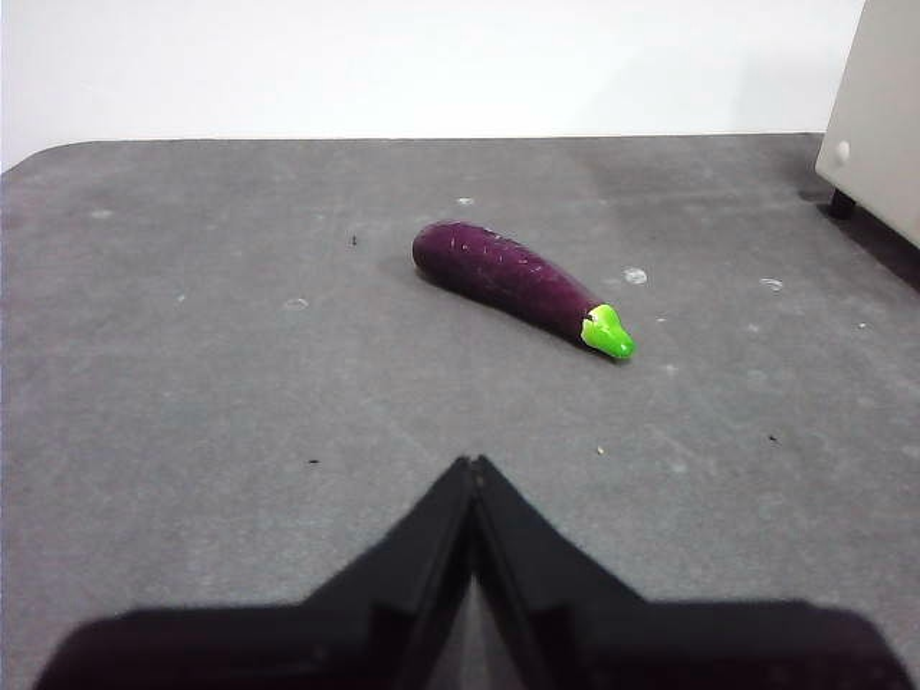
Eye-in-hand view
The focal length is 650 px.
Q1. Is the eggplant less than 18 inches away from the gripper tips or not? Write 1 for yes and 0 for no.
A1. 1

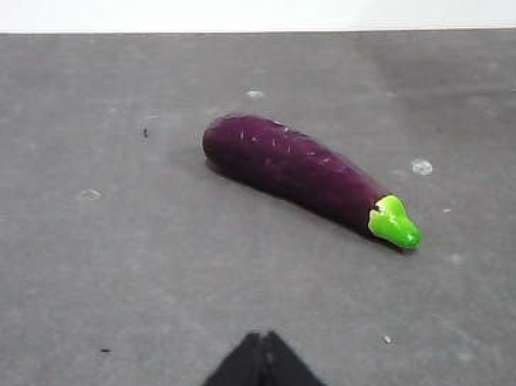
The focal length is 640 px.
Q2. Is the eggplant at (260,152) less than 9.2 inches away from the gripper tips or not? Write 1 for yes and 0 for no.
A2. 0

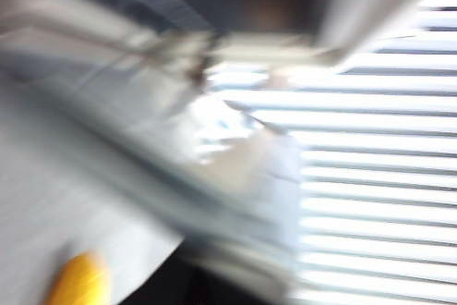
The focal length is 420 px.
Q3. Is the bumpy yellow fruit less than 20 inches away from the gripper tips or not? Write 1 for yes and 0 for no.
A3. 1

